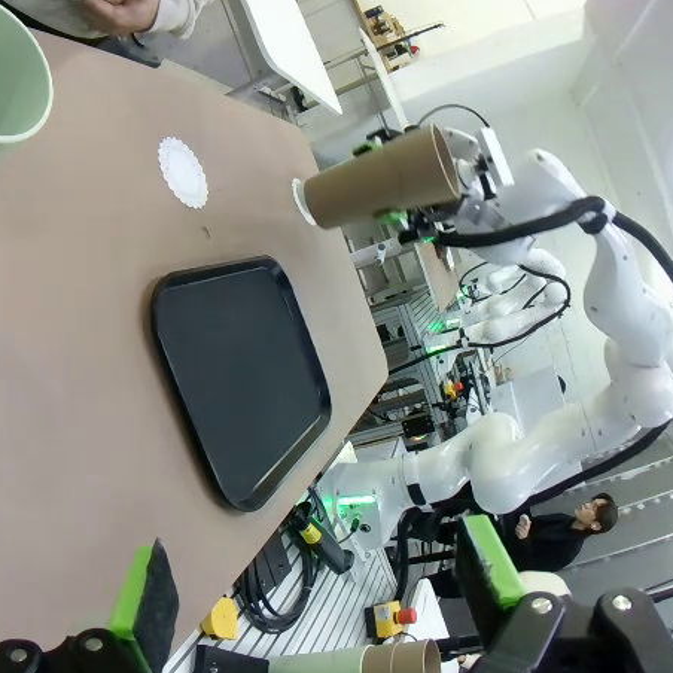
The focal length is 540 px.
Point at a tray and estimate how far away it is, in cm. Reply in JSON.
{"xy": [241, 380], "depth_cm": 62.5}
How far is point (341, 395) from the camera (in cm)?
90.5
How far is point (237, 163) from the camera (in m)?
0.790
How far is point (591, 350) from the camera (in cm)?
385.8
